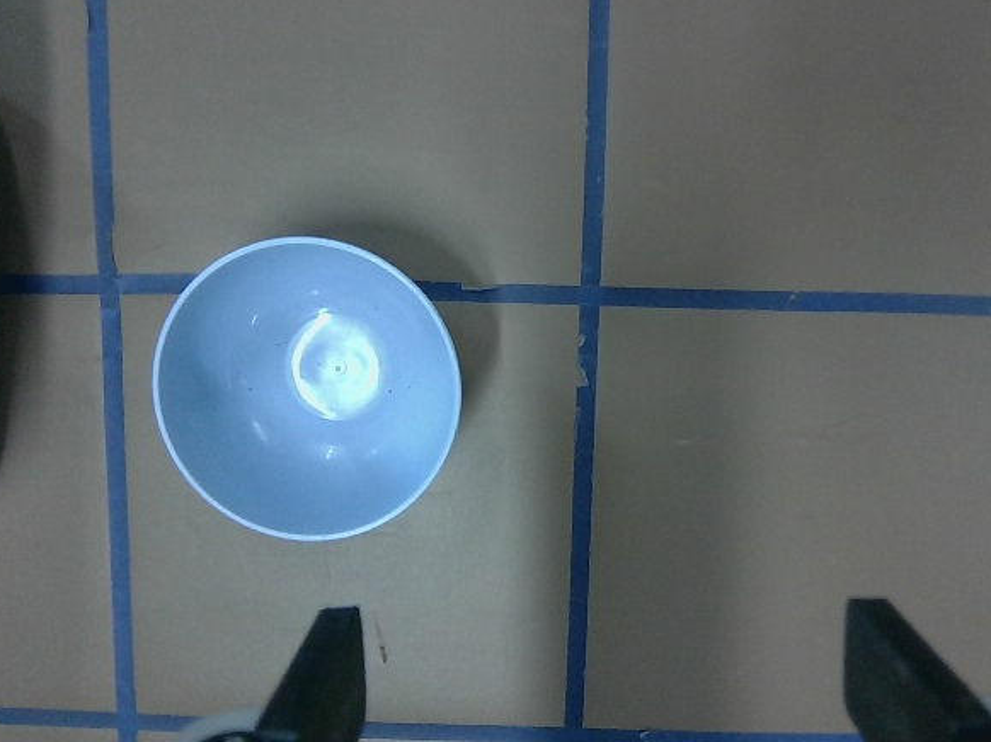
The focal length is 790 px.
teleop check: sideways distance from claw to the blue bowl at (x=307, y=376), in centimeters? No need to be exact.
13 centimeters to the left, roughly.

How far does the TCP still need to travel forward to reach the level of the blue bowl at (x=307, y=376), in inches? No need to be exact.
Roughly 9 inches ahead of the tips.

